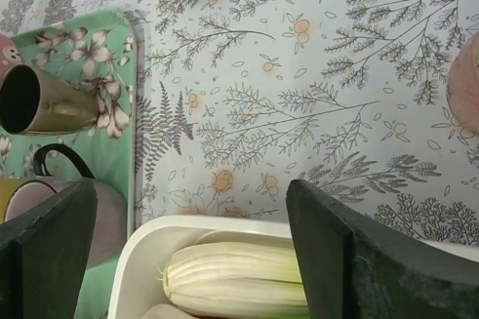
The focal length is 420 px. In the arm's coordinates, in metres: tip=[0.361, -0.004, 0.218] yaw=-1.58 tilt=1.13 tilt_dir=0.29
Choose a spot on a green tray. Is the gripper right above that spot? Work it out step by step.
Green tray: pixel (59, 48)
Going straight down, the gripper lands at: (337, 195)
Offset right in the picture: about -0.311 m
Offset up in the picture: about 0.180 m
Picture right, in the arm's axes = (cos(yaw), sin(yaw)) = (cos(-1.58), sin(-1.58)) = (-0.009, -1.000)
Picture up, in the arm's axes = (-sin(yaw), cos(yaw)) = (1.000, -0.009)
Move = offset right * picture right + offset up * picture up = -0.311 * (-0.009, -1.000) + 0.180 * (1.000, -0.009) = (0.183, 0.309) m
Target = tip + move = (0.361, -0.004) + (0.183, 0.309) = (0.544, 0.305) m
Distance to move = sqrt(0.183^2 + 0.309^2) = 0.359 m
Lined up (within 0.02 m)? 0.359 >= 0.02, so no
